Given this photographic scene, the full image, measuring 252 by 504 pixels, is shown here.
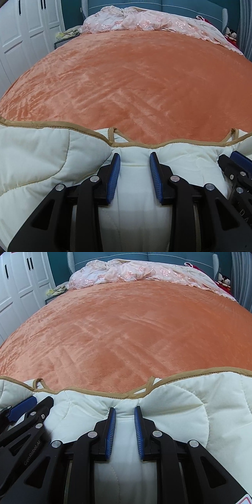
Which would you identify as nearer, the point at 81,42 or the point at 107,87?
the point at 107,87

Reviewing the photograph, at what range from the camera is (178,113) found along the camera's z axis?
0.159 metres

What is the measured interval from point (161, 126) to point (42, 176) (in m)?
0.141

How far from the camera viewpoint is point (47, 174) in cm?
7.2

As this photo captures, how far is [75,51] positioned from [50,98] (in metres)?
0.364

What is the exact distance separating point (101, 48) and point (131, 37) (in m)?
0.236

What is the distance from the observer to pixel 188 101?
173 mm

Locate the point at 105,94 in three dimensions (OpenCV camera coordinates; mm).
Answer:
(-35, -53, 195)

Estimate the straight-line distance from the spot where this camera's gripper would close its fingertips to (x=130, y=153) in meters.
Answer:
0.010

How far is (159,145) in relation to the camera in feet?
0.422

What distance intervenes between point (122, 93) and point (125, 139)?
0.087m

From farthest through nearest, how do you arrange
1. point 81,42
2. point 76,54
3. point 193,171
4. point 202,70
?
point 81,42 > point 76,54 > point 202,70 > point 193,171

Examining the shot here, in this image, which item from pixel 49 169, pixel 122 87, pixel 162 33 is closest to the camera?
pixel 49 169

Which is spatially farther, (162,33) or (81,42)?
(162,33)

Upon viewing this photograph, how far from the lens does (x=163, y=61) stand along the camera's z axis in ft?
0.902

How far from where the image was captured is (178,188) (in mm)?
62

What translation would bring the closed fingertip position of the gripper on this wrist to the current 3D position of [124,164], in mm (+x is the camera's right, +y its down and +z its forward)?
(-11, 3, -18)

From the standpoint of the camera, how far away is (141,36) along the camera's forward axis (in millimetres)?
552

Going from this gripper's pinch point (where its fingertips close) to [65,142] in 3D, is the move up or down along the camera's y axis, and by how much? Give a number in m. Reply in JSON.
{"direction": "up", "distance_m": 0.022}

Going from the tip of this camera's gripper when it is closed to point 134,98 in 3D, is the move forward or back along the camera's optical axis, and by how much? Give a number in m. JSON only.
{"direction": "forward", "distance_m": 0.053}

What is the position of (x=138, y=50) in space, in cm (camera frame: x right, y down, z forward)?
(3.9, -25.6, 34.4)

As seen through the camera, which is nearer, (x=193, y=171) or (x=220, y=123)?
(x=193, y=171)

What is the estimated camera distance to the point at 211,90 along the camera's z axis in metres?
0.190

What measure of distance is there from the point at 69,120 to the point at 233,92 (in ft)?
1.126

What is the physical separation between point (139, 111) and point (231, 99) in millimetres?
204

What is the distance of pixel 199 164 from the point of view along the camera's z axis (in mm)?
101

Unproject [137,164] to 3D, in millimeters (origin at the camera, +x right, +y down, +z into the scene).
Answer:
(11, 38, 112)
